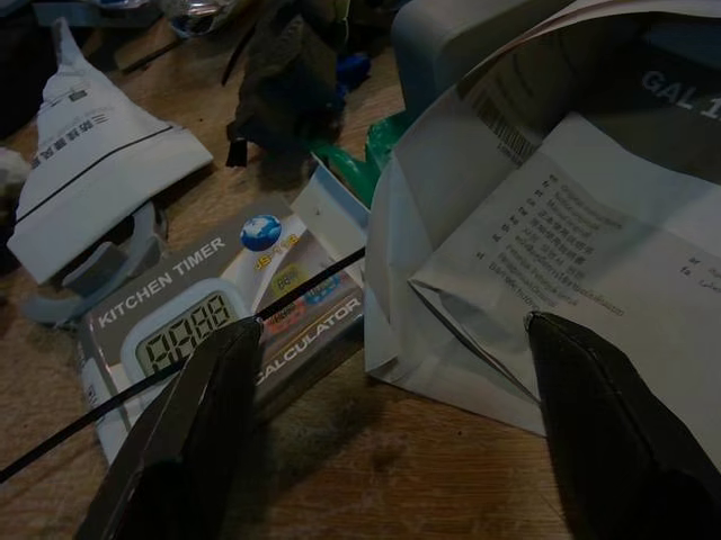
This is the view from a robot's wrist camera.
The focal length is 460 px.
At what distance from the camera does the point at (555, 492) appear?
About 9.3 centimetres
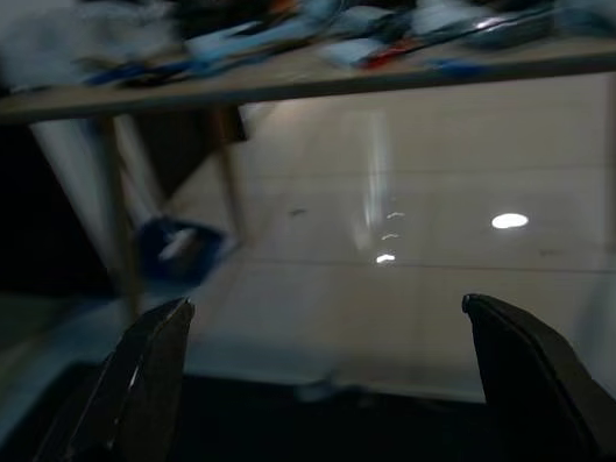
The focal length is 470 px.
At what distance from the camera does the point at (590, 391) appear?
About 7.5 centimetres
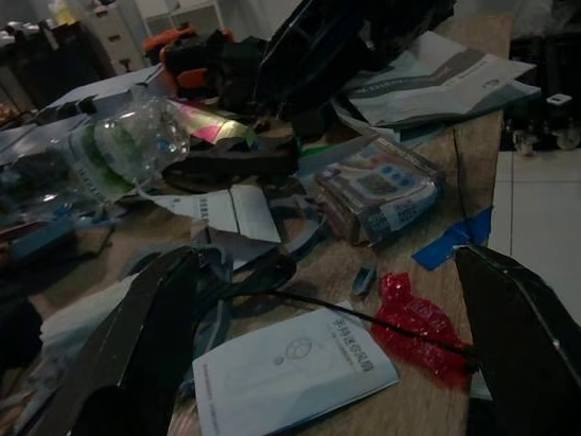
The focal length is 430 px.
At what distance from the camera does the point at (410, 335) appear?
About 20.4 centimetres
